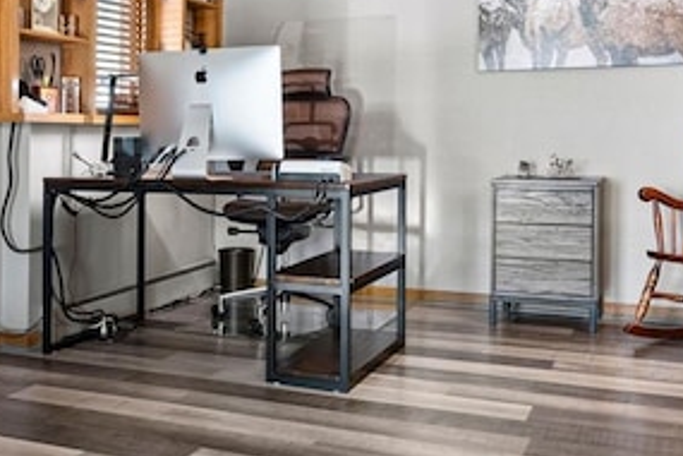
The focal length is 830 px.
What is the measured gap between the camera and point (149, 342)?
407cm

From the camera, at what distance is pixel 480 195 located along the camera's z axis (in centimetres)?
498

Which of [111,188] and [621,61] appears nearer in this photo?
[111,188]

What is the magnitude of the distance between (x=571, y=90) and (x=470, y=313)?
137 centimetres

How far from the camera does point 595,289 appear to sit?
14.5ft

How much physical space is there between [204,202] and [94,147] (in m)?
1.14

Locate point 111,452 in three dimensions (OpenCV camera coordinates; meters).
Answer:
(-0.72, 0.69, 2.65)

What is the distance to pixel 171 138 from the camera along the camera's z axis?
138 inches

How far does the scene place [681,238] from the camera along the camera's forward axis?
182 inches

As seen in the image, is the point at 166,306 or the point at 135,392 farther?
the point at 166,306

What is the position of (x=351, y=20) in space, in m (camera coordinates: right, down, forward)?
(0.06, -1.31, 5.14)

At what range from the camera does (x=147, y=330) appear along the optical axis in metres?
4.33

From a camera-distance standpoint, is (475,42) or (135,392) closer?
(135,392)

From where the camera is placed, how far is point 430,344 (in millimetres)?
4070

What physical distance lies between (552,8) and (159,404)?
3.08 meters

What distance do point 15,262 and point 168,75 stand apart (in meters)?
1.23

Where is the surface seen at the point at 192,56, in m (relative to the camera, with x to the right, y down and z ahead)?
(-0.63, -0.72, 3.42)

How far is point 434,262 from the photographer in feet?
16.8

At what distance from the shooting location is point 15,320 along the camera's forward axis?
12.9 feet

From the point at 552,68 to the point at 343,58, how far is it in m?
1.27

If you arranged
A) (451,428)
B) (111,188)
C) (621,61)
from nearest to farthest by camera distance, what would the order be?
(451,428) → (111,188) → (621,61)

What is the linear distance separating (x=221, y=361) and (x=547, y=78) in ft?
8.04

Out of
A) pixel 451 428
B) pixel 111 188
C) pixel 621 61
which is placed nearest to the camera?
pixel 451 428
